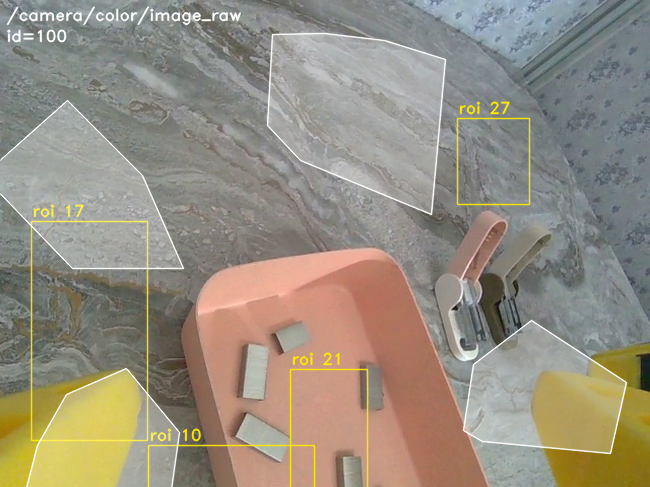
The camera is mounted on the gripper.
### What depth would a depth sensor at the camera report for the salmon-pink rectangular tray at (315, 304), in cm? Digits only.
24.6

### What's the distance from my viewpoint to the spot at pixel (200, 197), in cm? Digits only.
23.4

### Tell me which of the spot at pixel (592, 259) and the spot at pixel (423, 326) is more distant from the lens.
spot at pixel (592, 259)

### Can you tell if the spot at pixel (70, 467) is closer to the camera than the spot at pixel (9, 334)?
yes

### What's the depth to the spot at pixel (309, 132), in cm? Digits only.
31.4

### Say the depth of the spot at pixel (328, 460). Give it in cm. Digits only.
21.0

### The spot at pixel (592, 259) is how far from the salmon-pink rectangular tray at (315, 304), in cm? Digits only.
48.7

